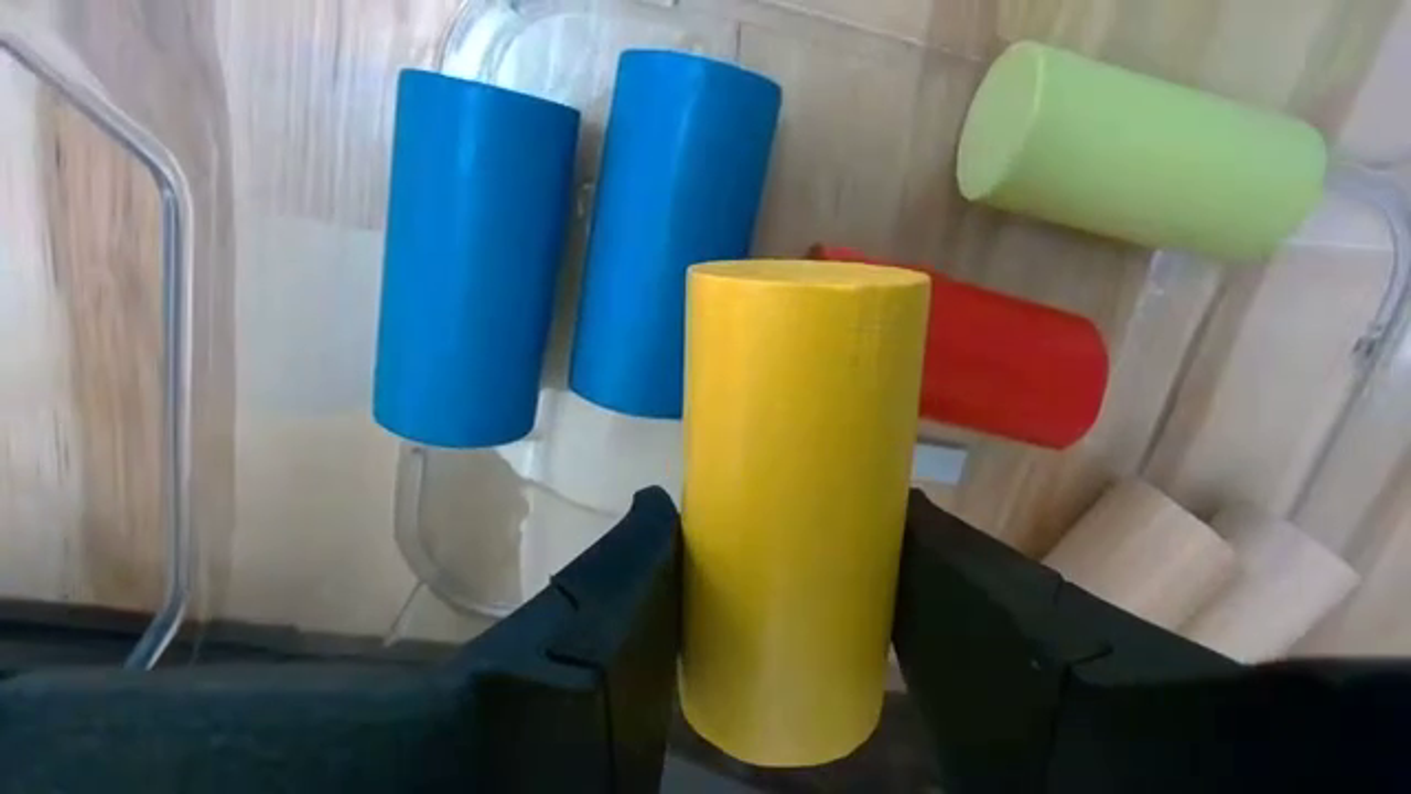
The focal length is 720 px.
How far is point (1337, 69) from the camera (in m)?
0.16
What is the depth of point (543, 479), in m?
0.17
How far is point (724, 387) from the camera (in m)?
0.08
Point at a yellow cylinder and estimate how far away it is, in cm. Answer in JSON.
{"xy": [799, 508], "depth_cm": 8.3}
